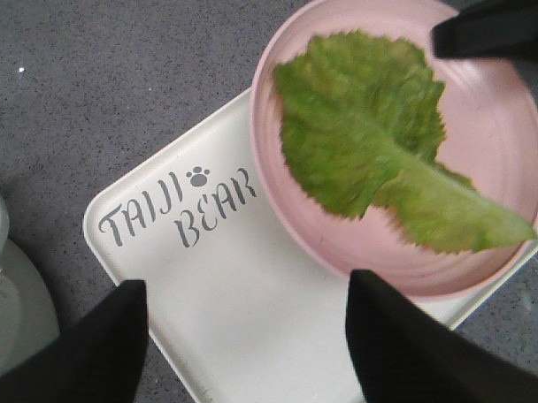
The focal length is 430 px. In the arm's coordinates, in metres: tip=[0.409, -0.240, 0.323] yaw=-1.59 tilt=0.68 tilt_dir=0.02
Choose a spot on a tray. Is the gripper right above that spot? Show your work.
Tray: pixel (248, 314)
Going straight down, the gripper lands at: (246, 320)
Offset right in the picture ~ 0.001 m
Offset up in the picture ~ 0.005 m
Picture right, in the arm's axes = (cos(yaw), sin(yaw)) = (cos(-1.59), sin(-1.59)) = (-0.019, -1.000)
Picture up, in the arm's axes = (-sin(yaw), cos(yaw)) = (1.000, -0.019)
Move = offset right * picture right + offset up * picture up = 0.001 * (-0.019, -1.000) + 0.005 * (1.000, -0.019) = (0.005, -0.001) m
Goal = tip + move = (0.409, -0.240) + (0.005, -0.001) = (0.414, -0.241) m
Distance to move = sqrt(0.005**2 + (-0.001)**2) = 0.005 m
Lined up (within 0.02 m)? 0.005 < 0.02, so yes
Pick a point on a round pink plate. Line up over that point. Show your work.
Round pink plate: pixel (488, 108)
Going straight down, the gripper lands at: (246, 320)
Offset right in the picture ~ 0.165 m
Offset up in the picture ~ 0.140 m
Picture right, in the arm's axes = (cos(yaw), sin(yaw)) = (cos(-1.59), sin(-1.59)) = (-0.019, -1.000)
Picture up, in the arm's axes = (-sin(yaw), cos(yaw)) = (1.000, -0.019)
Move = offset right * picture right + offset up * picture up = 0.165 * (-0.019, -1.000) + 0.140 * (1.000, -0.019) = (0.137, -0.168) m
Goal = tip + move = (0.409, -0.240) + (0.137, -0.168) = (0.546, -0.408) m
Distance to move = sqrt(0.137**2 + (-0.168)**2) = 0.217 m
Lined up already (within 0.02 m)? 0.217 >= 0.02, so no
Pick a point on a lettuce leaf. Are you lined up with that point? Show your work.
Lettuce leaf: pixel (364, 132)
Going straight down, the gripper lands at: (246, 320)
Offset right in the picture ~ 0.070 m
Offset up in the picture ~ 0.107 m
Picture right, in the arm's axes = (cos(yaw), sin(yaw)) = (cos(-1.59), sin(-1.59)) = (-0.019, -1.000)
Picture up, in the arm's axes = (-sin(yaw), cos(yaw)) = (1.000, -0.019)
Move = offset right * picture right + offset up * picture up = 0.070 * (-0.019, -1.000) + 0.107 * (1.000, -0.019) = (0.106, -0.072) m
Goal = tip + move = (0.409, -0.240) + (0.106, -0.072) = (0.515, -0.312) m
Distance to move = sqrt(0.106**2 + (-0.072)**2) = 0.128 m
Lined up (within 0.02 m)? 0.128 >= 0.02, so no
